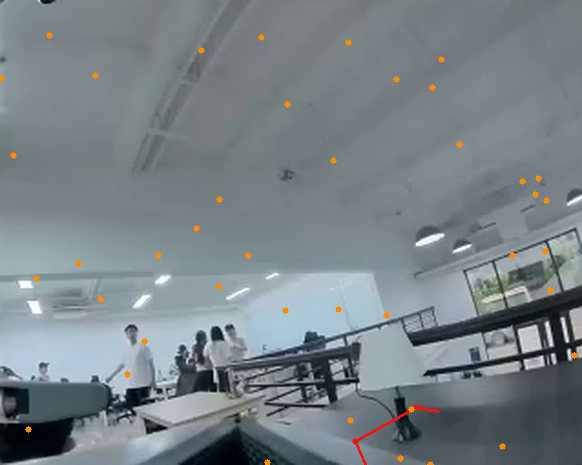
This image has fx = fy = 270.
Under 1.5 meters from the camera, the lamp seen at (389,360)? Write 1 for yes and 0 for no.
1
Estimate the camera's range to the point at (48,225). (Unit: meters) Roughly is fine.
~2.4 meters
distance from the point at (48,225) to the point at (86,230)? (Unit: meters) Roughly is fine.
~0.4 meters
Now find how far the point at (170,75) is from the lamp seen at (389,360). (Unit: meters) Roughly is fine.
~2.8 meters
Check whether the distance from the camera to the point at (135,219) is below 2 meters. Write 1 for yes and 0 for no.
0
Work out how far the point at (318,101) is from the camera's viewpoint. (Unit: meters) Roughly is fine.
~3.5 meters
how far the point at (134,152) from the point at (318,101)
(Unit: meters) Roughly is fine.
~2.4 meters
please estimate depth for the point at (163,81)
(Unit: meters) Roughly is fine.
~2.3 meters
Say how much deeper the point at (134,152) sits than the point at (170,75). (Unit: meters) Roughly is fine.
~0.7 meters
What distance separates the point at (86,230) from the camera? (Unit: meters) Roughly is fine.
~2.6 meters
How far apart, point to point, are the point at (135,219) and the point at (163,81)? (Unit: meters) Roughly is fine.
~1.6 meters
